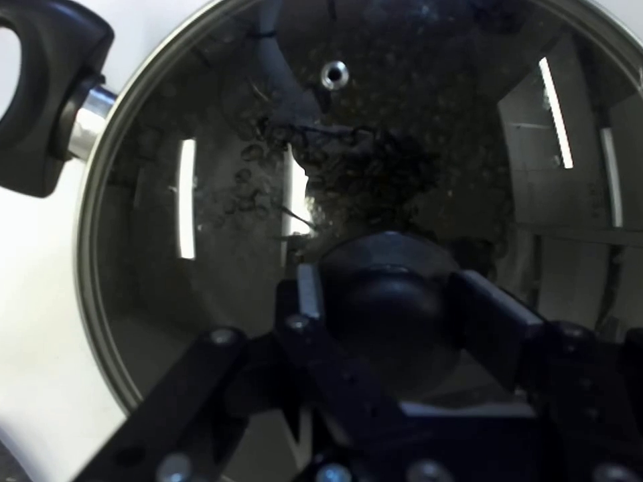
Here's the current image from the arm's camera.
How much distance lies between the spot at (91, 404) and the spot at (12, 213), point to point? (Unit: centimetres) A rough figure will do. 15
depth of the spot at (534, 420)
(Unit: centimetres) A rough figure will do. 10
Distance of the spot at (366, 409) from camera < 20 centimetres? yes
